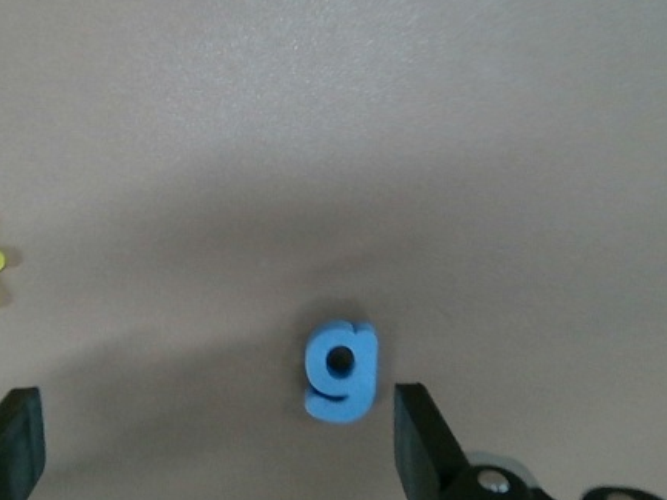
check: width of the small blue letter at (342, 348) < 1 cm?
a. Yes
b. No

b

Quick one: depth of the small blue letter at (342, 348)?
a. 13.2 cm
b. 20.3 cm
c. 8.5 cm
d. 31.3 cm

b

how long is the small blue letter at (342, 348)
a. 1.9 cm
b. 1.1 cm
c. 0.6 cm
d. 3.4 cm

d

